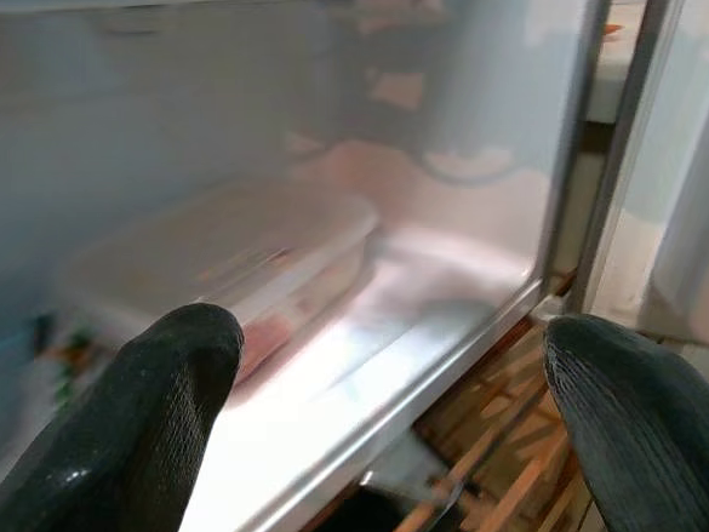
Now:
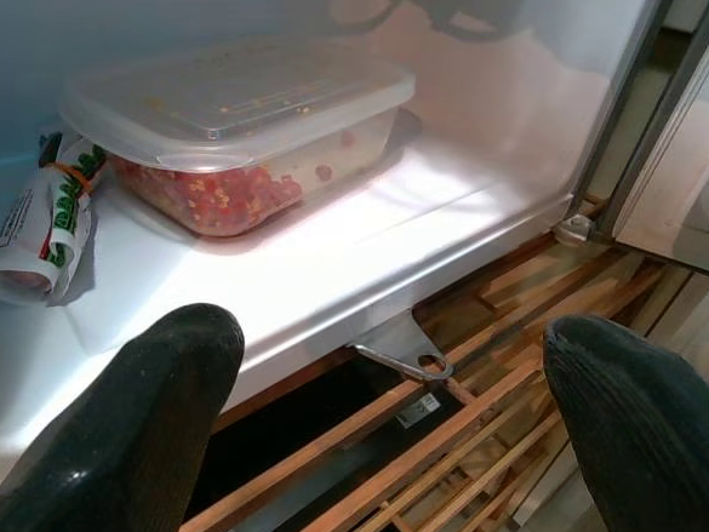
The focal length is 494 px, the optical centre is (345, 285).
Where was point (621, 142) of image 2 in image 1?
[572, 231]
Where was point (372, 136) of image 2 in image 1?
[345, 264]
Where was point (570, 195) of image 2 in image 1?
[537, 282]
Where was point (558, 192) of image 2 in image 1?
[525, 283]
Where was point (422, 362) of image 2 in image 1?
[429, 486]
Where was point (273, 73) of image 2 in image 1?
[245, 222]
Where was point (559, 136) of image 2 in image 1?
[515, 232]
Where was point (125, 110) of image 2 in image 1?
[114, 292]
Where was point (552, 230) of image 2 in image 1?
[528, 315]
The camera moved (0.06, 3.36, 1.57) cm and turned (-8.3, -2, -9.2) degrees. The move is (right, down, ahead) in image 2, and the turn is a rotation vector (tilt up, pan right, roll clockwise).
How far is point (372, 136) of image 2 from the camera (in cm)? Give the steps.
Same point in image 1: (345, 264)
Lens distortion: small
With the camera's turn undone = (345, 264) rotated by (8.3, 2, 9.2) degrees = (372, 193)
Disparity in y = 193 - 136 = 57 px
Pixels from centre = 193 - 285 = -92 px
Depth = (focal length × move down - pixels from centre × move ahead) / disparity = (494 × 3.36 - (-92) × 1.57) / 57 = (1659.84 - (-144.44)) / 57 = 1804.28 / 57 = 31.7 cm
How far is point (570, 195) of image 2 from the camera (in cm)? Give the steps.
Same point in image 1: (537, 282)
Lens distortion: small
With the camera's turn undone = (537, 282) rotated by (8.3, 2, 9.2) degrees = (562, 243)
Disparity in y = 243 - 195 = 48 px
Pixels from centre = 243 - 285 = -42 px
Depth = (focal length × move down - pixels from centre × move ahead) / disparity = (494 × 3.36 - (-42) × 1.57) / 48 = (1659.84 - (-65.94)) / 48 = 1725.78 / 48 = 36.0 cm
